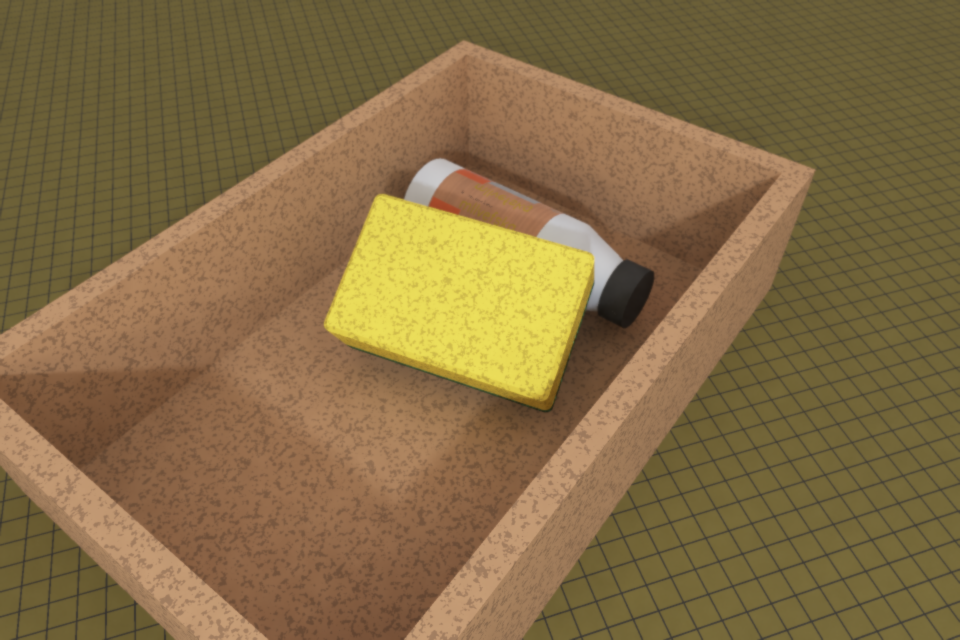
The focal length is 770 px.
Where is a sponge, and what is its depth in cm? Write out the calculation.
Location: (463, 300)
Endpoints: (350, 260), (576, 335)
Span in the image = √((576 - 350)² + (335 - 260)²) = 238 px
Real span ≈ 10.3 cm
Distance = focal length · real span / span in the image = 770 · 10.3 / 238 = 33.3 cm
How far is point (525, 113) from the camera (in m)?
0.414
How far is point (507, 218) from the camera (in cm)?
36.7
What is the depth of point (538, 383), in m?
0.307
